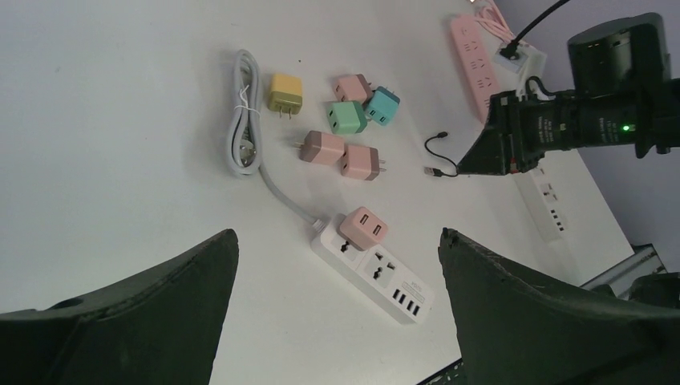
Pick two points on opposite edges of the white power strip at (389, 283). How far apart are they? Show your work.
Real span: about 15.7 cm
Edge pixels: (324, 229), (426, 314)
Span in the image = sqrt((426 - 324)^2 + (314 - 229)^2) = 133 px
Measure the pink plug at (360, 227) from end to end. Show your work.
Real span: about 4.3 cm
Edge pixels: (347, 217), (379, 242)
Span in the image = sqrt((379 - 347)^2 + (242 - 217)^2) = 41 px
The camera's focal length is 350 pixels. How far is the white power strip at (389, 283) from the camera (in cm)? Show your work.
Depth = focal length * real span / span in the image = 350 * 15.7 / 133 = 41.3 cm
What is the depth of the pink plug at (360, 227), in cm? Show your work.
Depth = focal length * real span / span in the image = 350 * 4.3 / 41 = 36.7 cm
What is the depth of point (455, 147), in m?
0.575
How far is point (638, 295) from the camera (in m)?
0.450
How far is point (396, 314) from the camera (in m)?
0.405
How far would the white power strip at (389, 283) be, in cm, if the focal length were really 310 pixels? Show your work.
Depth = focal length * real span / span in the image = 310 * 15.7 / 133 = 36.6 cm
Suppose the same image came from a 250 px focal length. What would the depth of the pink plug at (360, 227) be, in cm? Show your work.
Depth = focal length * real span / span in the image = 250 * 4.3 / 41 = 26.2 cm
